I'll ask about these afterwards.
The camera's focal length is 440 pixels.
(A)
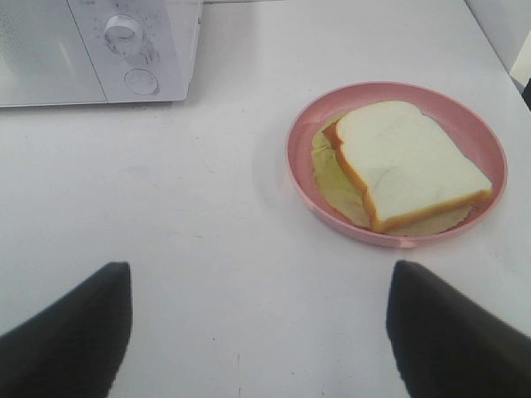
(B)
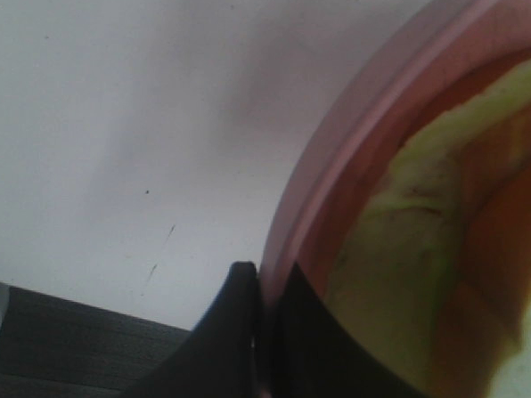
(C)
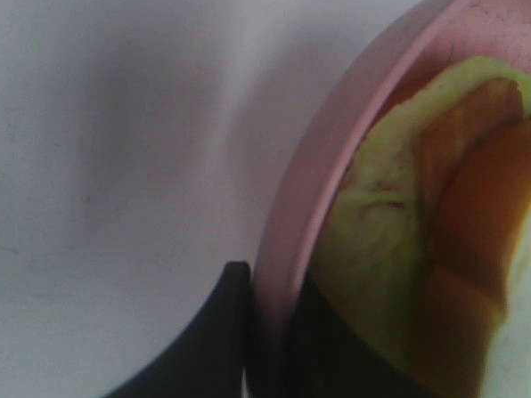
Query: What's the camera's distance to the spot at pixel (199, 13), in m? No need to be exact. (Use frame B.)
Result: I'd say 0.19m.
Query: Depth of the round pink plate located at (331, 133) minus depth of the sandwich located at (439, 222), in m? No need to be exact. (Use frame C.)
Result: Around -0.03m, I think.
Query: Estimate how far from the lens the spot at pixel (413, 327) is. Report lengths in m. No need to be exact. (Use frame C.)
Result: Roughly 0.13m.
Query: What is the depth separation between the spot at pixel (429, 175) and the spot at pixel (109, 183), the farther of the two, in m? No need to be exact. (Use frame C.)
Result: I'd say 0.06m.
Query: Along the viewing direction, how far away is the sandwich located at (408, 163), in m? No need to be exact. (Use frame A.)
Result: 0.40m from the camera.
